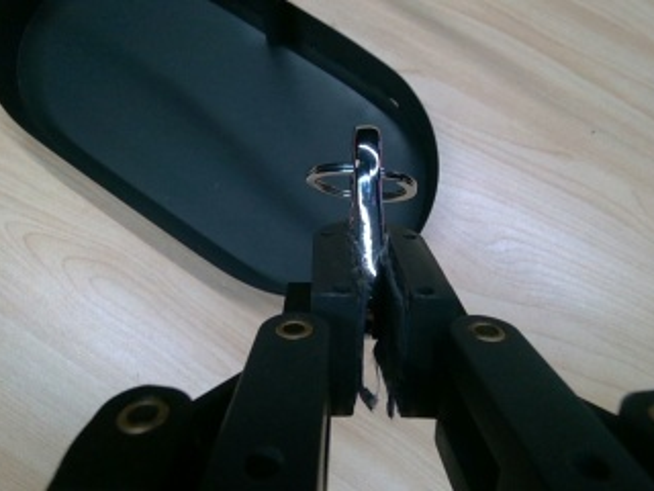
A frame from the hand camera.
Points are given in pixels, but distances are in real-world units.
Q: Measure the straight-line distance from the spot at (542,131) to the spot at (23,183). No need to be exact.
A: 34 cm
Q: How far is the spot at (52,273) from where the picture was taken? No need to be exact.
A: 27 cm
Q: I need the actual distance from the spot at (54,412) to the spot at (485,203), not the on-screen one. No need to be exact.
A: 29 cm
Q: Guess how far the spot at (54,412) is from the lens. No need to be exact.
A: 26 cm
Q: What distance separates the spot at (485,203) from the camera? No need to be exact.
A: 28 cm
